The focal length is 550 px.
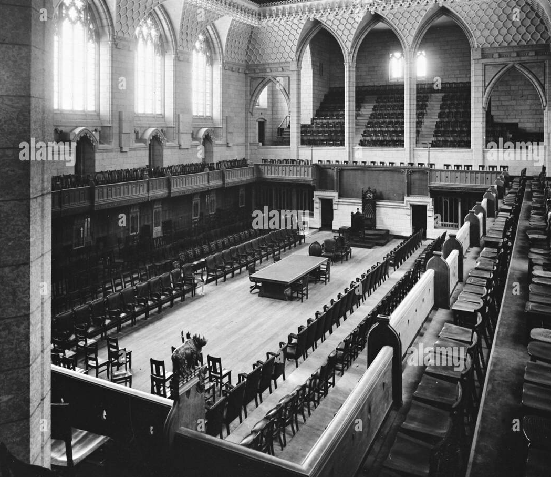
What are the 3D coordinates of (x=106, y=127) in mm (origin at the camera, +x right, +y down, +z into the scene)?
(-5953, -3911, 19697)

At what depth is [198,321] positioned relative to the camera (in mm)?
13705

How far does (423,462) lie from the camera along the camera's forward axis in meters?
4.39

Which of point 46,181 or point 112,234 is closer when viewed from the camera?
point 46,181

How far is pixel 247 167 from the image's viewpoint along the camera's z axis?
26571 mm

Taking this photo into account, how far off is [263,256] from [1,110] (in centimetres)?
1585

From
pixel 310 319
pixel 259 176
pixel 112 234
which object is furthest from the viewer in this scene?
pixel 259 176

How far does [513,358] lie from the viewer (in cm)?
585

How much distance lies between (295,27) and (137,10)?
29.6 ft

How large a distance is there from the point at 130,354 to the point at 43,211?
20.9ft

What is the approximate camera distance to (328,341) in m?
12.1

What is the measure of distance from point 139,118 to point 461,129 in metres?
14.5

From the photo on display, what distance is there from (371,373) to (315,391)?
2.88m

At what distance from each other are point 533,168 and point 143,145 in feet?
54.6

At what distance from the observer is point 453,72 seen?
1159 inches

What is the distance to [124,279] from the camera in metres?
17.5

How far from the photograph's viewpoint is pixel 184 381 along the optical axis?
668 centimetres

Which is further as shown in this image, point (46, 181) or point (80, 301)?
point (80, 301)

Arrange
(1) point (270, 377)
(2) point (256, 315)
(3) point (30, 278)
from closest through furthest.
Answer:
(3) point (30, 278), (1) point (270, 377), (2) point (256, 315)

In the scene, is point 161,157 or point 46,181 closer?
point 46,181

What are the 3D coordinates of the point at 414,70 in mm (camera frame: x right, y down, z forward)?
(6228, -7518, 24943)

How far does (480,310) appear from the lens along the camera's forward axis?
23.4 feet

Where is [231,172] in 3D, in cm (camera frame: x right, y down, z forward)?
(-201, -299, 2532)
